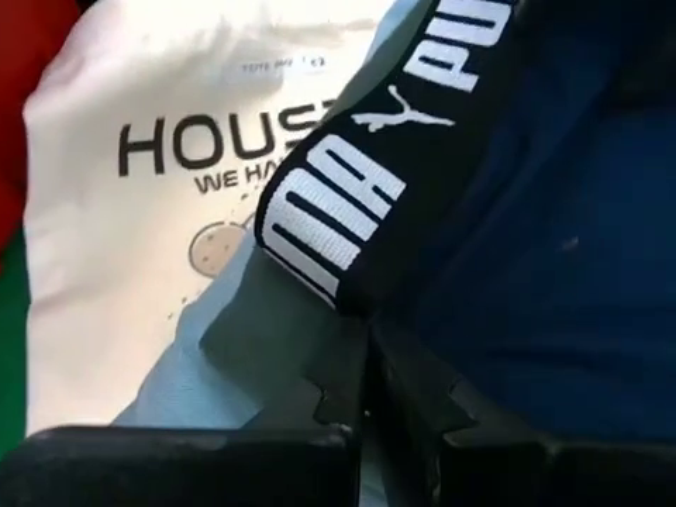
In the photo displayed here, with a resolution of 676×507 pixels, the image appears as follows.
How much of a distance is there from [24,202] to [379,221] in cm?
19.4

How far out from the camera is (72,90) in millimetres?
183

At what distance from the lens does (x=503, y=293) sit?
0.138m

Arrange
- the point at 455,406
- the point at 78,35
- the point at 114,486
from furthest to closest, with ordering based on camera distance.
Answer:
the point at 78,35
the point at 455,406
the point at 114,486

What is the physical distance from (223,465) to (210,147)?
23.4 centimetres

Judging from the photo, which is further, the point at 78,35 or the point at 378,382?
the point at 78,35

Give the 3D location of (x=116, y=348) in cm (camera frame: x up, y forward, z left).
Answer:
(-4.3, 19.9, 10.1)

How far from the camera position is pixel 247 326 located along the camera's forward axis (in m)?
0.129

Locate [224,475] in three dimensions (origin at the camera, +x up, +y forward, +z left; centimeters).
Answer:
(-1.7, 3.5, 0.9)

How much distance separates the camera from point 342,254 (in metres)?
0.107

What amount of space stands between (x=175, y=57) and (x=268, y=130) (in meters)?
0.064

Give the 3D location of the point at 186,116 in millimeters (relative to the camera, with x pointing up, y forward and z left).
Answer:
(73, 238, 81)

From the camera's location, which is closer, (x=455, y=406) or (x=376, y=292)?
(x=455, y=406)

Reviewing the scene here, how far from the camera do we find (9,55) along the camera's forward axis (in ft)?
0.588

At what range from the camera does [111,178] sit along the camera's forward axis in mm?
223

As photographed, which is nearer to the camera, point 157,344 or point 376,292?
point 376,292

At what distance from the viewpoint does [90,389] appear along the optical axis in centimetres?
19.1

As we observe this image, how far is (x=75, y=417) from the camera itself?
0.606 feet

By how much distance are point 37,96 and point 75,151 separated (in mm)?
27

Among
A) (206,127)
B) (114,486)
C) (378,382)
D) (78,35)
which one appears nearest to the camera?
(114,486)

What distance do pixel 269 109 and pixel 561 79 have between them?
0.163 m

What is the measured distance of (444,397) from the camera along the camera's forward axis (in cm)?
6.7

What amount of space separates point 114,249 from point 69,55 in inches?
3.46
